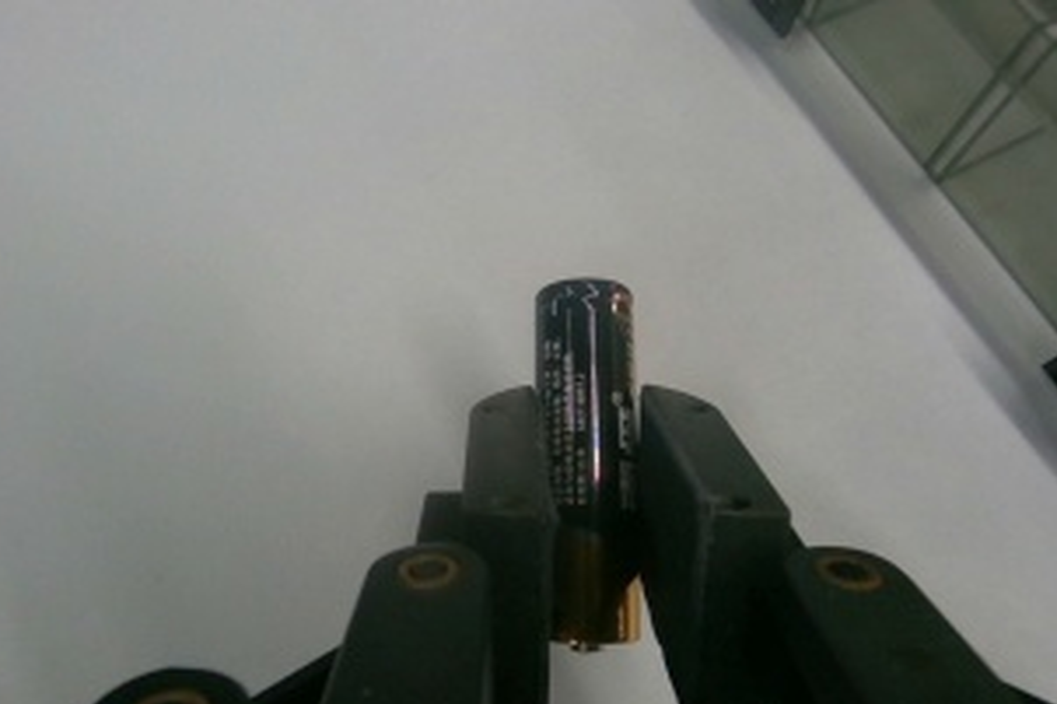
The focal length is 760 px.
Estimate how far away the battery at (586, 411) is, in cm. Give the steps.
Physical span ≈ 4.7 cm
Endpoints: (584, 278), (590, 649)
Span in the image = √((590 − 584)² + (649 − 278)²) = 371 px
Depth = focal length × physical span / span in the image = 760 × 4.7 / 371 = 9.6 cm
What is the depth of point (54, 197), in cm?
16.6
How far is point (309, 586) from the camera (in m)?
0.141
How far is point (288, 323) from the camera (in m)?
0.157
